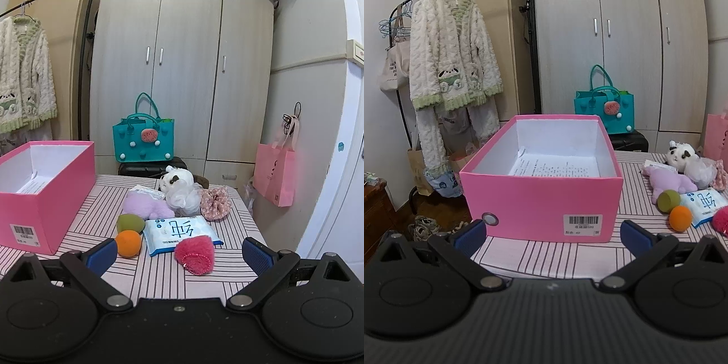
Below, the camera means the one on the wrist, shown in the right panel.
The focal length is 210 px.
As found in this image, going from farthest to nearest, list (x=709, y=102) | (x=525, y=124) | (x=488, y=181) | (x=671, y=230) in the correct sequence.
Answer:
(x=709, y=102) → (x=525, y=124) → (x=671, y=230) → (x=488, y=181)

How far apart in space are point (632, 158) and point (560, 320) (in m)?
0.527

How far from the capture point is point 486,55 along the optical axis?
3.165 ft

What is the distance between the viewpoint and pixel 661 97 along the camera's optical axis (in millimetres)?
1013

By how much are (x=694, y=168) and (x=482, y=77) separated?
1113mm

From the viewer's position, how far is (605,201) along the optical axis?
9.53 inches

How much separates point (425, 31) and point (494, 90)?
20.83 inches

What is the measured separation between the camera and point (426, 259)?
0.259 ft

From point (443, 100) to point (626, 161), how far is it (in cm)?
80.0

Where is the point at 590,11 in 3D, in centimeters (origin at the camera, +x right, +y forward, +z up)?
(23.3, 81.3, 90.1)

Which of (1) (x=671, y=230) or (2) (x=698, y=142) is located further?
(2) (x=698, y=142)

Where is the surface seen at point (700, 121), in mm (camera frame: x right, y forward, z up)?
(1006, 1041, 385)

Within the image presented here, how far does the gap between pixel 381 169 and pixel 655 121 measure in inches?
70.04

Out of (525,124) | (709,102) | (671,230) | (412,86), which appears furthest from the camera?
(709,102)

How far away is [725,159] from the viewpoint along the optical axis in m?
0.750

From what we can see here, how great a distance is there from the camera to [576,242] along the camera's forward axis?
0.946 ft

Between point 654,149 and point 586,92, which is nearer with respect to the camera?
point 586,92

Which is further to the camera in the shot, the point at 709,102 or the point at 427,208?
the point at 427,208

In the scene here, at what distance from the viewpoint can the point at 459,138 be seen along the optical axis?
1411 mm

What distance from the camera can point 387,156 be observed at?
3.637ft

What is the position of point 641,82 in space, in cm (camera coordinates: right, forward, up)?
(53.6, 99.2, 55.3)

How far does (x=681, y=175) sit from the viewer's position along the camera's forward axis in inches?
14.13

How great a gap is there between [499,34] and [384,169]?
1145 millimetres
